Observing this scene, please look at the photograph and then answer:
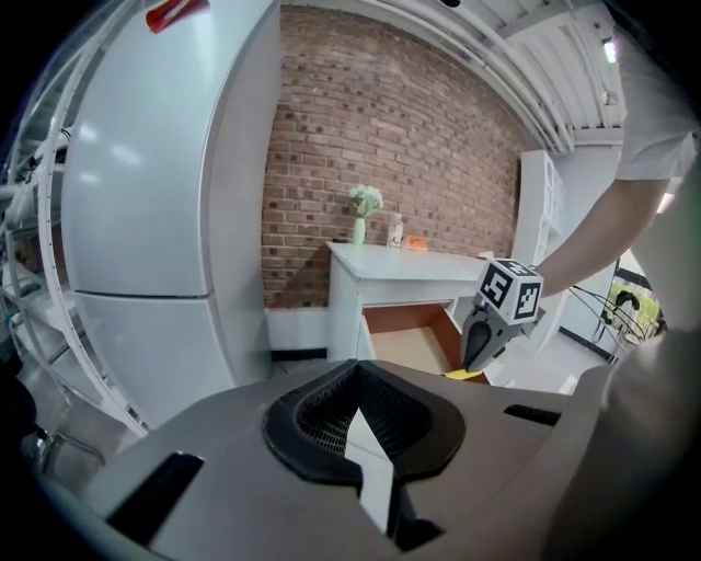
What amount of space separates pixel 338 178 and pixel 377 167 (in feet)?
0.741

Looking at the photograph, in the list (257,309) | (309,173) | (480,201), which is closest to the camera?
(257,309)

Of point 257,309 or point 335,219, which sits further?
point 335,219

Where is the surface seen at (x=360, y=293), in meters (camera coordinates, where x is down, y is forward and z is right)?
(0.031, 0.362, 0.012)

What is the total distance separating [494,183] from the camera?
1.061m

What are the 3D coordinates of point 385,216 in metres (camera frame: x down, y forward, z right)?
(-0.357, 0.904, 0.167)

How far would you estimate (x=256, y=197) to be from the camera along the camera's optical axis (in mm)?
559

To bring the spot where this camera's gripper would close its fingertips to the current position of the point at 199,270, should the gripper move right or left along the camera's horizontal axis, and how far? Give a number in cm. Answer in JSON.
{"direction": "left", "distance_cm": 26.9}

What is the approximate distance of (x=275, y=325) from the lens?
0.888 metres

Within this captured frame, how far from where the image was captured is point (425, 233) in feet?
3.324

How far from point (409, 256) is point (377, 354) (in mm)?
360

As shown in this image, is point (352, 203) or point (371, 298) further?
point (352, 203)

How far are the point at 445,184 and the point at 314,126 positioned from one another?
864mm

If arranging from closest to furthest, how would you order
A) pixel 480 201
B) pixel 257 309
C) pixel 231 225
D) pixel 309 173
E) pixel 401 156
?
pixel 231 225 → pixel 257 309 → pixel 309 173 → pixel 401 156 → pixel 480 201

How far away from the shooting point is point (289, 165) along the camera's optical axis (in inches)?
27.03

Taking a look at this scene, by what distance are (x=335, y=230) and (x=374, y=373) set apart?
83.2cm

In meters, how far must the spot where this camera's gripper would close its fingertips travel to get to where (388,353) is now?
0.381

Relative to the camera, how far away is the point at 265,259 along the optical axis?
0.793 metres

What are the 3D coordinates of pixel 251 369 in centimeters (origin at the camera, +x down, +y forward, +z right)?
(31.2, 47.6, -35.8)

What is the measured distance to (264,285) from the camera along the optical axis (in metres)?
0.831

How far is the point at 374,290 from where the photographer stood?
36.6 centimetres

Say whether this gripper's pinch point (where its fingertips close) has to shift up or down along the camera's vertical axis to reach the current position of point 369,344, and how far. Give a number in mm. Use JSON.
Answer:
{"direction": "down", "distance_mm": 90}

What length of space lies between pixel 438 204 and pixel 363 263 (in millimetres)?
928

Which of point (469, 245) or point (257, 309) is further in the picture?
point (469, 245)

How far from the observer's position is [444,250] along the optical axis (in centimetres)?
109.7

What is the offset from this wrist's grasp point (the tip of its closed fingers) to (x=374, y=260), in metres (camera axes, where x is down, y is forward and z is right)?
(-0.103, 0.321, 0.041)

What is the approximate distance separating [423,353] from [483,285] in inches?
12.97
